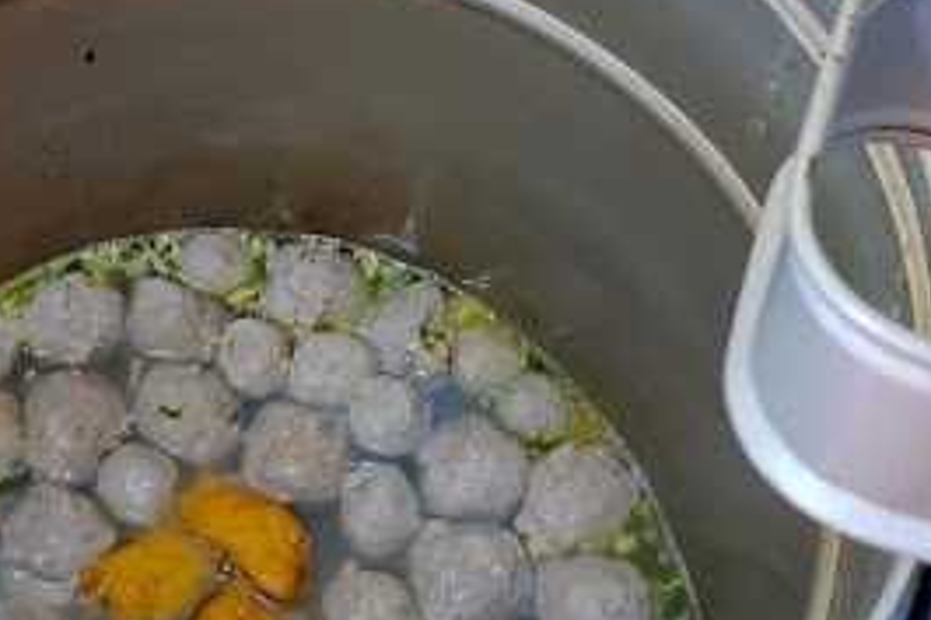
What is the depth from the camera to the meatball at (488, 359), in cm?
98.8
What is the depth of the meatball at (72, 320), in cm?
100.6
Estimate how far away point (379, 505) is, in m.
0.924
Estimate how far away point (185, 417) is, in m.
0.960
